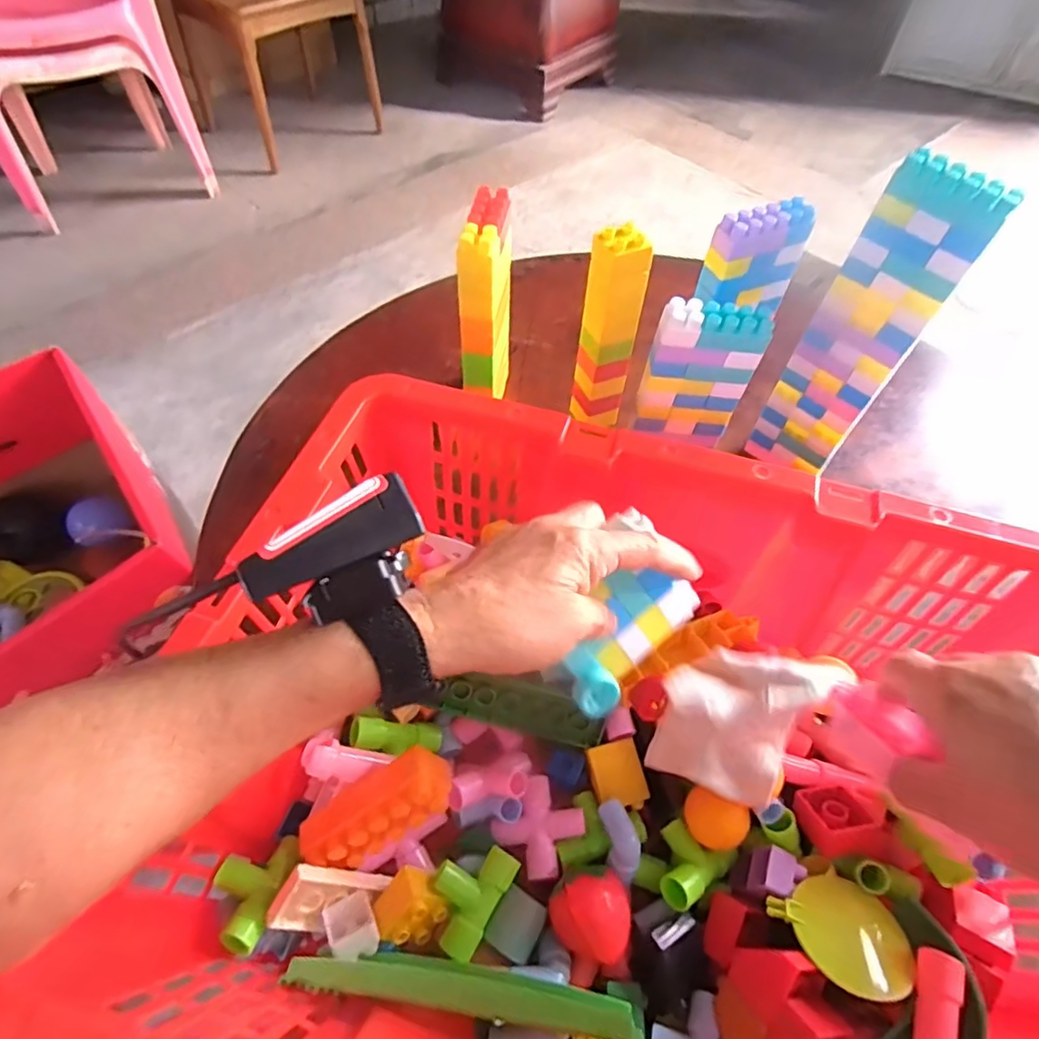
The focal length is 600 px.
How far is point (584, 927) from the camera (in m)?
0.317
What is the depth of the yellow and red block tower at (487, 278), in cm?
54.3
